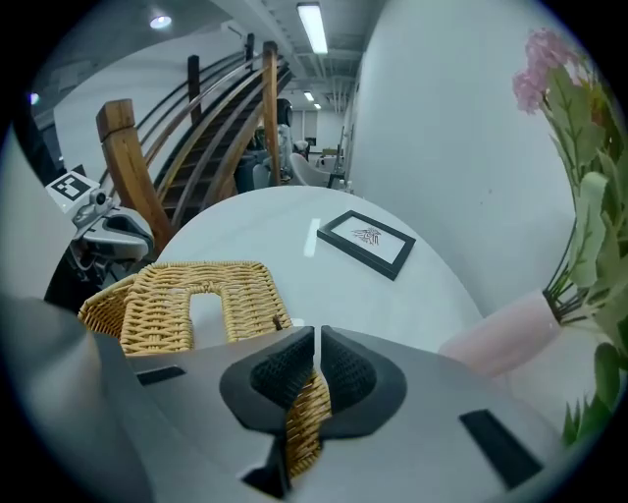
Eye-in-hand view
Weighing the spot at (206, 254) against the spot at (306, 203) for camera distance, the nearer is the spot at (206, 254).
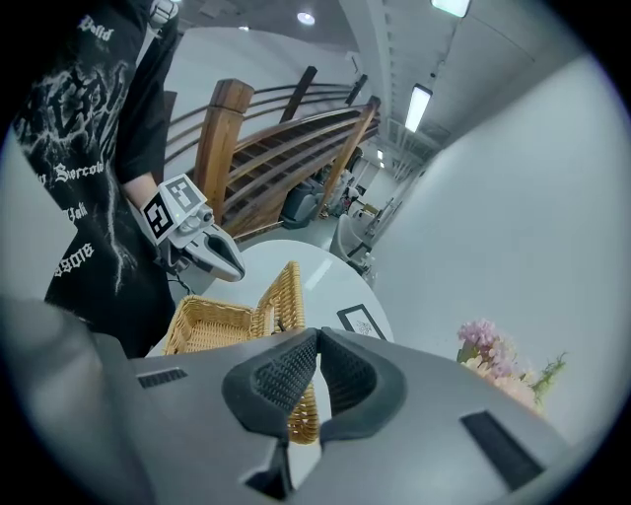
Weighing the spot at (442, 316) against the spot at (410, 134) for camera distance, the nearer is the spot at (442, 316).
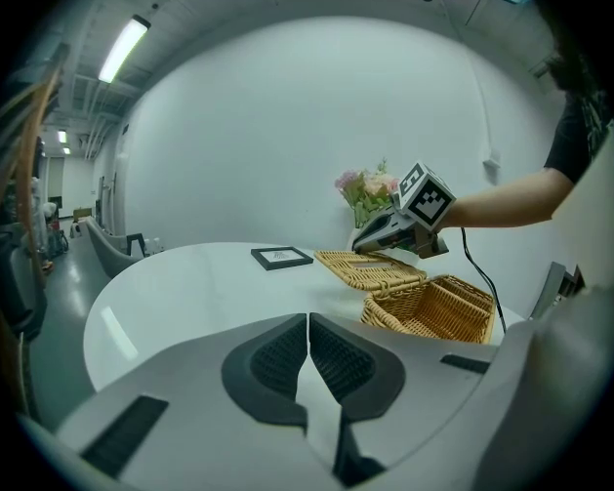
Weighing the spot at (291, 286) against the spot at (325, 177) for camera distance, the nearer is the spot at (291, 286).
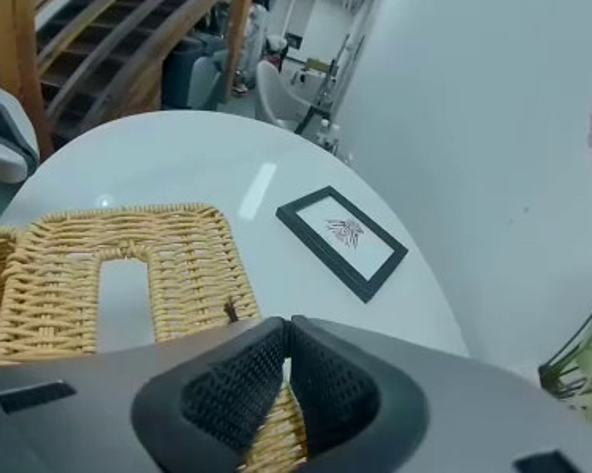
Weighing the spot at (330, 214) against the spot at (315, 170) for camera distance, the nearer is the spot at (330, 214).
